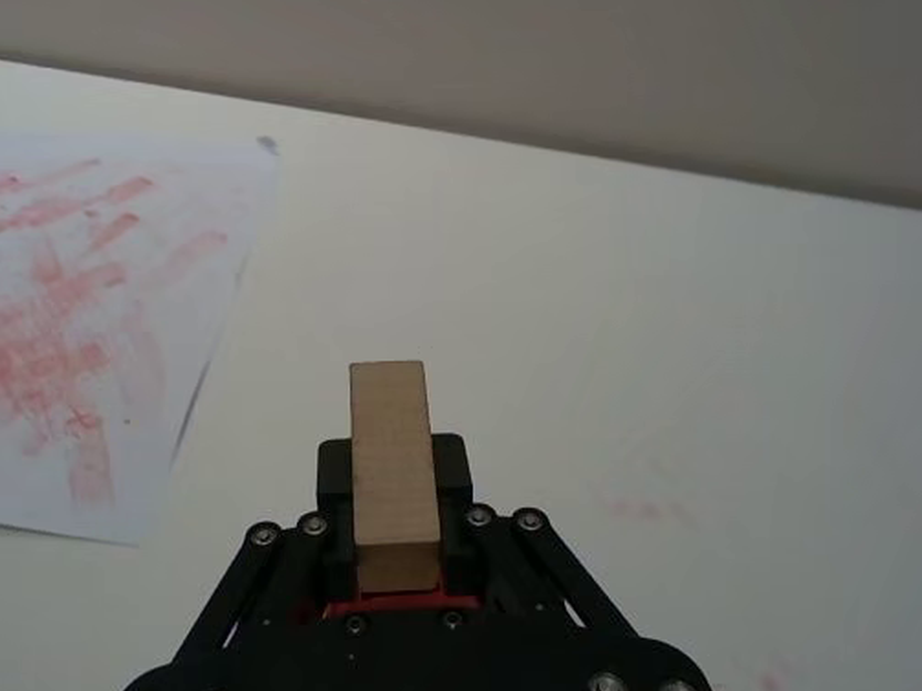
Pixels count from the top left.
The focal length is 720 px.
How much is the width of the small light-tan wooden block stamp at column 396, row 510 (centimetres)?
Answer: About 1.7 centimetres
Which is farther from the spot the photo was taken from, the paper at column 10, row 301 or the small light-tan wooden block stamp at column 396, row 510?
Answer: The paper
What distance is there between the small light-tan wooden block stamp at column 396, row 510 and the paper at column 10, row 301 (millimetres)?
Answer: About 207 millimetres
